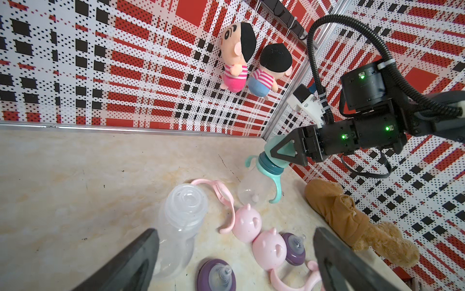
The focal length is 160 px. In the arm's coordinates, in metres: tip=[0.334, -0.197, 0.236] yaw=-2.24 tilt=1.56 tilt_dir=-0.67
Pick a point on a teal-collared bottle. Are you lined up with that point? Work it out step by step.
Teal-collared bottle: pixel (260, 183)
Spot straight below the gripper: below the image
Error right in the image ≈ 0.132 m
Error up in the image ≈ 0.259 m
Image right, in the arm's axes = (cos(yaw), sin(yaw)) = (cos(-2.24), sin(-2.24)) = (-0.620, -0.784)
Image up, in the arm's axes = (-sin(yaw), cos(yaw)) = (0.784, -0.620)
Move = error right * image right + error up * image up = 0.132 * (-0.620, -0.784) + 0.259 * (0.784, -0.620) = (0.121, -0.264) m
Target = tip + move = (0.334, -0.197) + (0.121, -0.264) = (0.455, -0.461) m
Length of the move = sqrt(0.121^2 + (-0.264)^2) = 0.290 m
Lined up (within 0.02 m)? 0.290 >= 0.02, so no
